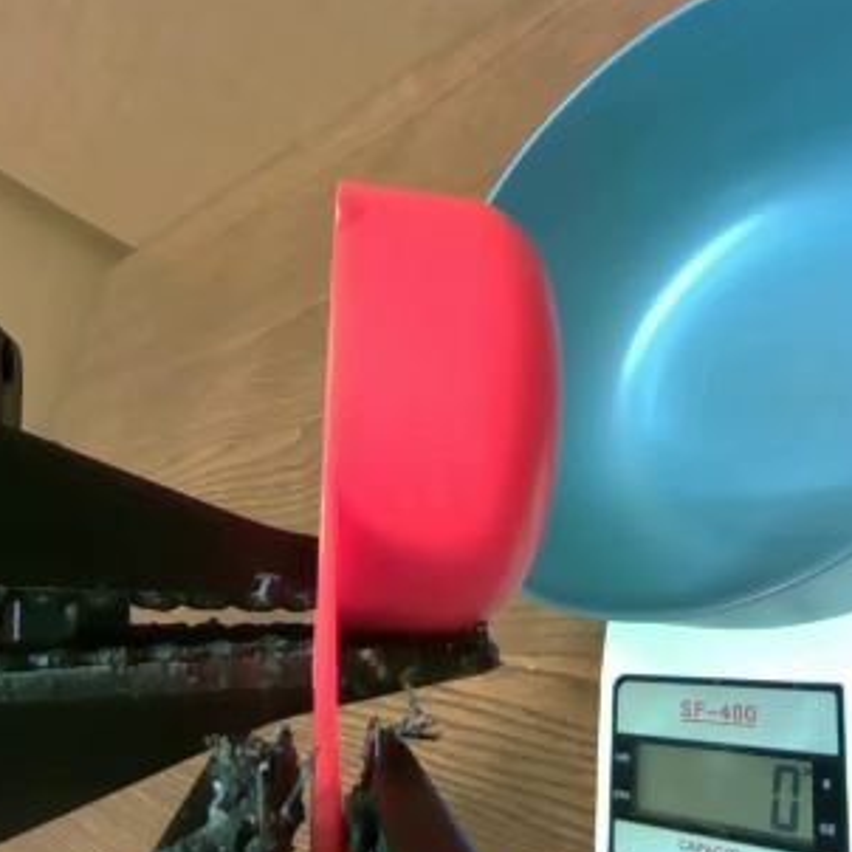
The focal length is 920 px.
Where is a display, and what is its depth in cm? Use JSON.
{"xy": [740, 791], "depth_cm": 24.3}
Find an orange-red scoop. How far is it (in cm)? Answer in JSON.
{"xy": [444, 356], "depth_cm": 10.5}
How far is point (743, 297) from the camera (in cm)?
27.2
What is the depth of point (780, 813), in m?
0.23
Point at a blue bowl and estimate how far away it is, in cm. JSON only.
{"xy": [808, 196], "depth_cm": 26.1}
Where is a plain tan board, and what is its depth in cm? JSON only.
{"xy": [125, 66], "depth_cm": 66.5}
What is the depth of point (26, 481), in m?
0.10
